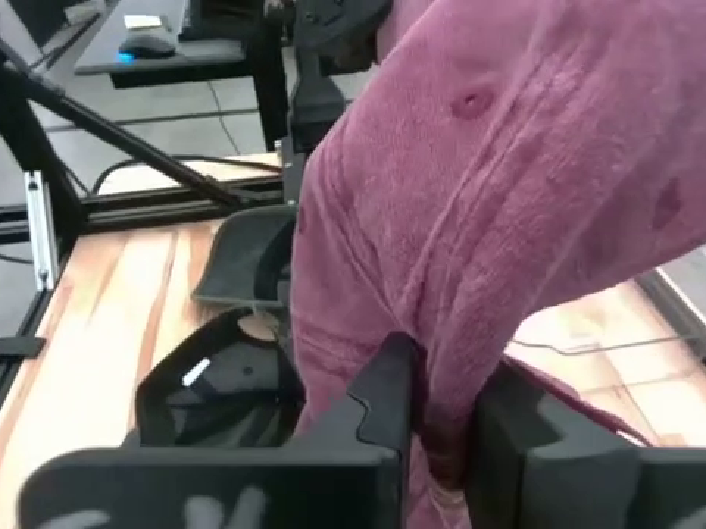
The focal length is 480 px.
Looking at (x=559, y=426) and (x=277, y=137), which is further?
(x=277, y=137)

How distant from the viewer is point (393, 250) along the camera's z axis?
9.8 centimetres

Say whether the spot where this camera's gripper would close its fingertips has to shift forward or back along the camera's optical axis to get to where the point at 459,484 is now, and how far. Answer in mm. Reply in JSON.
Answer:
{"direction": "back", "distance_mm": 23}

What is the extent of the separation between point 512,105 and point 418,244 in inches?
1.19

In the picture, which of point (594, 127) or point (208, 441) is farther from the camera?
point (208, 441)

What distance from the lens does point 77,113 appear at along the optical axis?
1.939ft

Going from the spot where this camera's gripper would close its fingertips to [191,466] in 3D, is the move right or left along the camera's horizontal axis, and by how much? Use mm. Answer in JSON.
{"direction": "left", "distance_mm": 29}

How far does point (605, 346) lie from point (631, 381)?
47 mm

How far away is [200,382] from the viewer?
458mm

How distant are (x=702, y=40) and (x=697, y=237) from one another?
0.036m

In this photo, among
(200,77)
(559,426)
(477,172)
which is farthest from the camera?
(200,77)

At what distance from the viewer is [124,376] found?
515 mm

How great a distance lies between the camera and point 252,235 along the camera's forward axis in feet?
2.046

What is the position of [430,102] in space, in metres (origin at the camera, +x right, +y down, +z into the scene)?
(0.015, -0.032, 0.093)

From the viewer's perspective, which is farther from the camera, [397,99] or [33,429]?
[33,429]

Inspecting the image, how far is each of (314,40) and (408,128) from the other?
0.194 m

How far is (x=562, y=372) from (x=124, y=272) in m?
0.549

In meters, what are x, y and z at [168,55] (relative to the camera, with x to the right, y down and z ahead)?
(-0.401, -0.458, 1.063)

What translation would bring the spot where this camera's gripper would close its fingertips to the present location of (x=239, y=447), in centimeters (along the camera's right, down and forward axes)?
(-11.9, 14.5, 32.3)

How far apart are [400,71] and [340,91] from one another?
0.551 meters

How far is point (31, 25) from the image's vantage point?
3681mm

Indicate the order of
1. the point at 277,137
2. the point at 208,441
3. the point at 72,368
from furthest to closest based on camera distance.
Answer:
1. the point at 277,137
2. the point at 72,368
3. the point at 208,441

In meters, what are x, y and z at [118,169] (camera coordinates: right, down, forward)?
(-0.386, -0.157, 0.809)

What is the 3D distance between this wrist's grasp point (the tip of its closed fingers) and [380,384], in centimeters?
3.4

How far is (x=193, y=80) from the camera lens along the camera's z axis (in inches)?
42.28

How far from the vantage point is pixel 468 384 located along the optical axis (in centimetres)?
7.8

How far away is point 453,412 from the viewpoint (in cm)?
8.2
